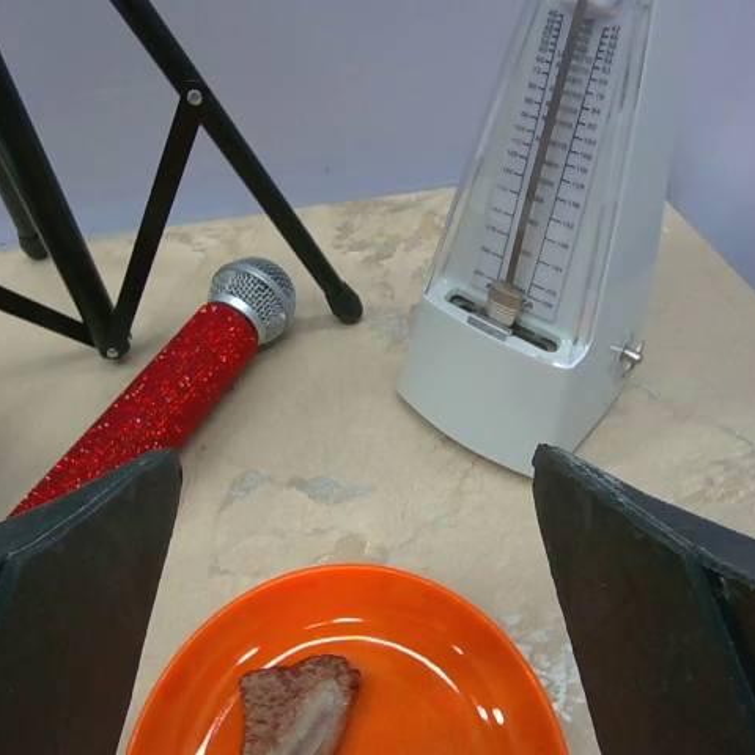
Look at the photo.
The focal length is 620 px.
Input: If only the left half of the picture were blacked out, would the white metronome be mostly blacked out too?
Output: No.
Input: Suppose this picture is shown in a mirrored, selfie-style preview. Does the red glitter microphone appear on the left or right side of the white metronome?
Output: Right.
Input: Within the frame, could more equal-width items be lined up side by side to the left of the red glitter microphone than to its right?
Output: No.
